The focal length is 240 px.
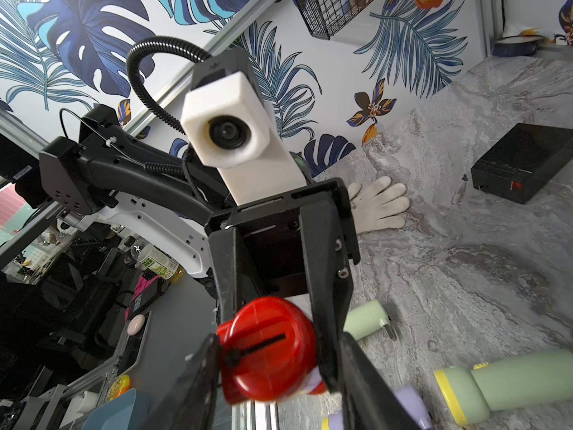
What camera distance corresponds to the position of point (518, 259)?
323mm

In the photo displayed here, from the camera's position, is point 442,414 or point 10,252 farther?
point 10,252

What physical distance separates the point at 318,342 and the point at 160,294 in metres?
0.818

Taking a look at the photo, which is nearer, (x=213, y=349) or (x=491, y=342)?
(x=213, y=349)

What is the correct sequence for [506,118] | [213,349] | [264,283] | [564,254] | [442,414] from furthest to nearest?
[506,118] > [564,254] > [442,414] > [264,283] > [213,349]

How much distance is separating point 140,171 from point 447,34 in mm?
748

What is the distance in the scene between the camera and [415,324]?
345mm

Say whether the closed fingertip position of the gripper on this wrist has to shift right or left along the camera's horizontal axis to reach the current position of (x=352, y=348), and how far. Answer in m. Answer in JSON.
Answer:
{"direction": "right", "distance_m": 0.024}

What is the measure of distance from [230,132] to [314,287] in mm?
82

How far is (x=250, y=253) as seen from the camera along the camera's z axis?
6.25 inches

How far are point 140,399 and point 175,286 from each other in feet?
0.960

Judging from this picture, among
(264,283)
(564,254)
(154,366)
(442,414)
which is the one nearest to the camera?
(264,283)

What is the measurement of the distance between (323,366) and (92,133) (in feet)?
1.100

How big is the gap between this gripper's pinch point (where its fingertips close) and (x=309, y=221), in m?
0.062

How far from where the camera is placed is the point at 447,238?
1.277ft

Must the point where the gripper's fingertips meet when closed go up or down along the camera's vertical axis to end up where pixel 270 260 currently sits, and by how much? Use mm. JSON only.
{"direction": "up", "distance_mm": 20}

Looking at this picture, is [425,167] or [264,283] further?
[425,167]

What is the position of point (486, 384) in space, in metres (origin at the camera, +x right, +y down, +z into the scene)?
(0.200, 0.158, 0.250)

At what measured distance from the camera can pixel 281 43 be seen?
561 mm

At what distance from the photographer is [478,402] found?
24.7 cm

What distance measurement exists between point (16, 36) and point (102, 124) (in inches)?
16.83

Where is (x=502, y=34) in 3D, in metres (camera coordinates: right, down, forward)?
(0.527, -0.412, 0.595)

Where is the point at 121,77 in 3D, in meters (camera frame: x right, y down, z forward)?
(-0.375, -0.291, 0.529)

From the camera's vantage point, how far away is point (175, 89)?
53.4 cm

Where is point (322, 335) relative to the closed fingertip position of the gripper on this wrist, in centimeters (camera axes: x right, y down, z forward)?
(1.7, -0.4, 0.3)

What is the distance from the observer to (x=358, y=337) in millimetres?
362

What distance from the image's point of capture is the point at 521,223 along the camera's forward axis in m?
0.345
